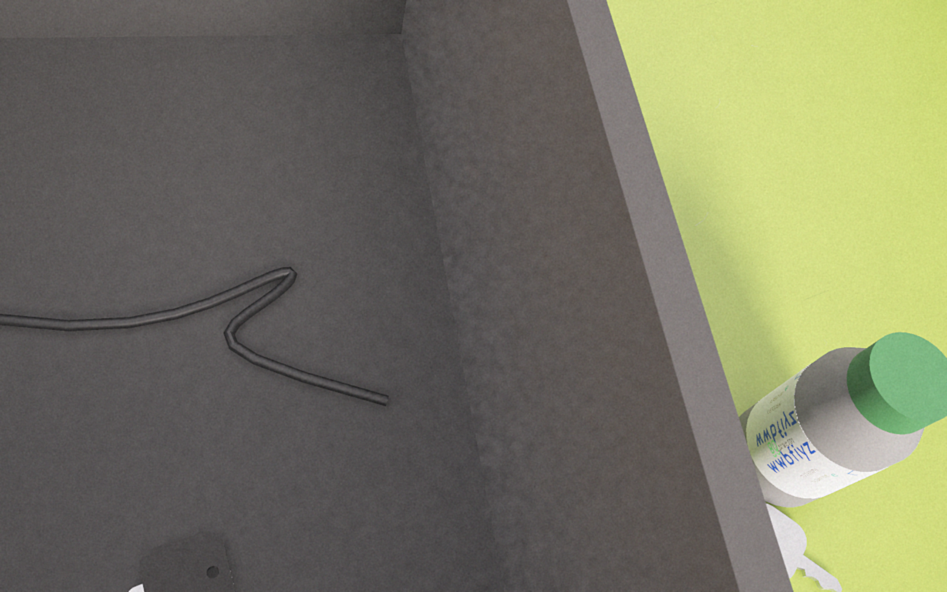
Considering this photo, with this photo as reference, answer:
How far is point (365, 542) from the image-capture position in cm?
30.4

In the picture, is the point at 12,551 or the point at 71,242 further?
the point at 71,242

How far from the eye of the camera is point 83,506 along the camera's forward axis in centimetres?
29.3

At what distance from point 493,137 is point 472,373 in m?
0.09

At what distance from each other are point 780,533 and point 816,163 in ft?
0.61

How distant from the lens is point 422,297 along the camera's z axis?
0.35 m

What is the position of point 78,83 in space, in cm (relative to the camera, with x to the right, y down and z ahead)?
(-16.4, -8.8, 36.5)

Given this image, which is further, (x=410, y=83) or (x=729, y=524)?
(x=410, y=83)

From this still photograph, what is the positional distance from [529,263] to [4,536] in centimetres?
19.2

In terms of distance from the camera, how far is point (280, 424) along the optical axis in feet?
1.04

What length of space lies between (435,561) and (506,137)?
14.8 cm

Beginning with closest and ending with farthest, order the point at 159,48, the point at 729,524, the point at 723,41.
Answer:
the point at 729,524
the point at 159,48
the point at 723,41

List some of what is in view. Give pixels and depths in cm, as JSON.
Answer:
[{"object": "bottle", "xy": [845, 417], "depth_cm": 28.4}]

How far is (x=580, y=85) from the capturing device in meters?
0.20

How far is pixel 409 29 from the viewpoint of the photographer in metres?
0.39

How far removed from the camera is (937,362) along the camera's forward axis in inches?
10.98

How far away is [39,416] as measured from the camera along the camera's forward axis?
303 millimetres

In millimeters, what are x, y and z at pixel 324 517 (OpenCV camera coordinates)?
(-52, 77, 305)
